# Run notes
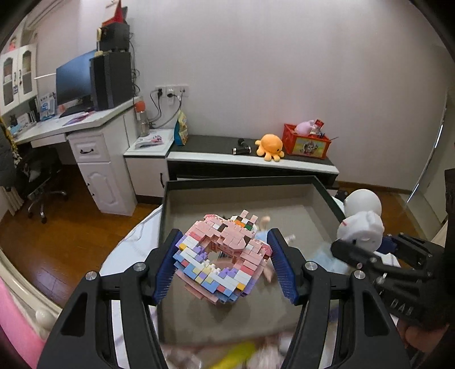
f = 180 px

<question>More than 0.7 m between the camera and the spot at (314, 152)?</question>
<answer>yes</answer>
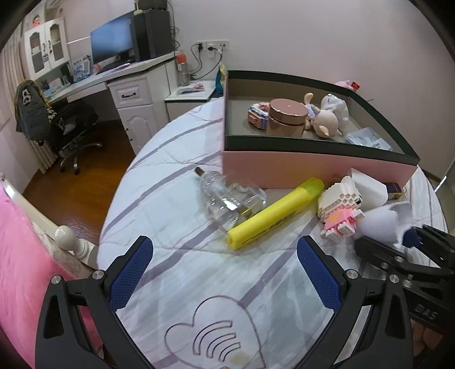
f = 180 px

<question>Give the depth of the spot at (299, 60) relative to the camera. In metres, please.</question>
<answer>0.95 m</answer>
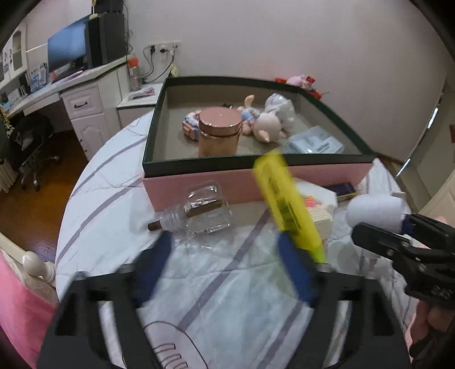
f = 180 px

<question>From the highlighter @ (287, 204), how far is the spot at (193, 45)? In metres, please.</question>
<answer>1.34 m</answer>
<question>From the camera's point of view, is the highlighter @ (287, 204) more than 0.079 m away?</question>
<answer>yes</answer>
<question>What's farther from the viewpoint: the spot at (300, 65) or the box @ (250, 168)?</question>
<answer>the spot at (300, 65)</answer>
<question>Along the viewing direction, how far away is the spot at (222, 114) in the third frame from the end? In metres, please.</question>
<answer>1.21 m</answer>
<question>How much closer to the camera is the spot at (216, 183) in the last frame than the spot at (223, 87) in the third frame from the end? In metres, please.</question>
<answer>0.94 m</answer>
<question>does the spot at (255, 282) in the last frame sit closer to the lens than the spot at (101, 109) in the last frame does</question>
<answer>yes</answer>
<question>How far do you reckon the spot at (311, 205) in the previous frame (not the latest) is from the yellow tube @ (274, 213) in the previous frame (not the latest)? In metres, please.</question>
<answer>0.05 m</answer>
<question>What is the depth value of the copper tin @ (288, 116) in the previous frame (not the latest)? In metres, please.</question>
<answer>0.16 m</answer>
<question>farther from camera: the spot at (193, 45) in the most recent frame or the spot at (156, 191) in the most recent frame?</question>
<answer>the spot at (193, 45) in the most recent frame</answer>
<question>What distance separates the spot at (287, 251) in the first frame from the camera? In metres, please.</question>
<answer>0.09 m</answer>
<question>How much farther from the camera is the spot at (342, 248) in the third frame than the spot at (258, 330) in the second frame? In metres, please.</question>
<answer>0.06 m</answer>
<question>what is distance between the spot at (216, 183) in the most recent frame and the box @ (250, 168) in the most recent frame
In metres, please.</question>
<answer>0.03 m</answer>
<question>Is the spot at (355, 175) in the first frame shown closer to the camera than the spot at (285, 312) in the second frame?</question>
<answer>no</answer>
